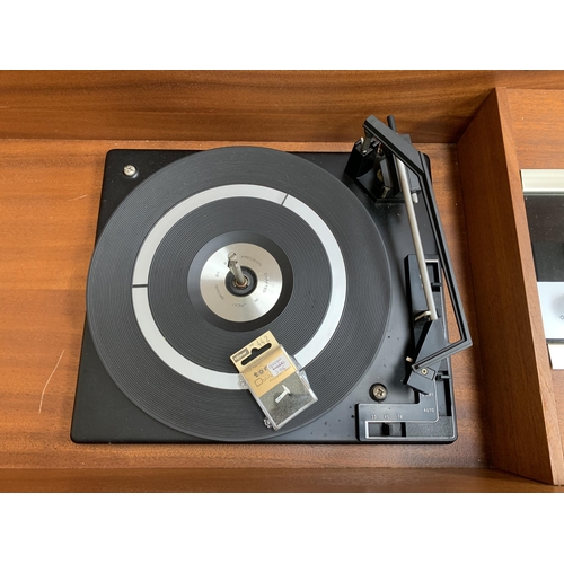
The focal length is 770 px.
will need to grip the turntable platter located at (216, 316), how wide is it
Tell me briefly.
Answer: Width-wise, the turntable platter located at (216, 316) comes in at 0.278 m.
